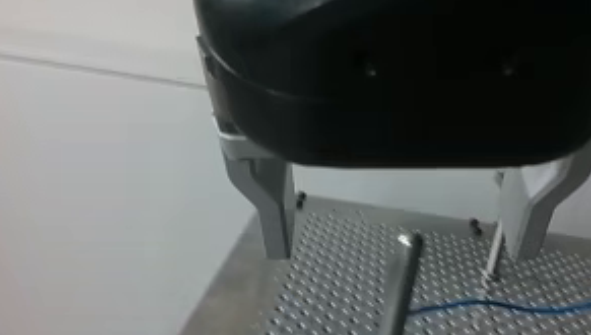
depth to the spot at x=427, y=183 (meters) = 1.21
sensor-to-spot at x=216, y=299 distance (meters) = 0.49
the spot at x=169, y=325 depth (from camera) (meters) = 1.39
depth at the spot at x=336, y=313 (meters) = 0.49
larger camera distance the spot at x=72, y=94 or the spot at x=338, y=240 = spot at x=72, y=94
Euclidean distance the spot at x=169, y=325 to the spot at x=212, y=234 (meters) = 0.25
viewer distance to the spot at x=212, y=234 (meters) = 1.31
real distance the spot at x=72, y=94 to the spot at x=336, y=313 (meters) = 0.93
